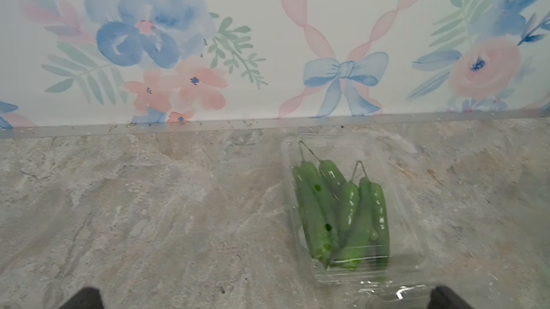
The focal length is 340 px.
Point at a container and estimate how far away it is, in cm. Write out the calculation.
Location: (349, 148)
Edge pixels: (336, 135), (366, 281)
Span in the image = sqrt((366 - 336)^2 + (281 - 135)^2) = 149 px
Actual span: about 20.2 cm
Distance from the camera = focal length * actual span / span in the image = 340 * 20.2 / 149 = 46.1 cm
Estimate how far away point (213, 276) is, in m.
0.356
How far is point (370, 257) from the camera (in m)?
0.362
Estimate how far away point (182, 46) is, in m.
0.471
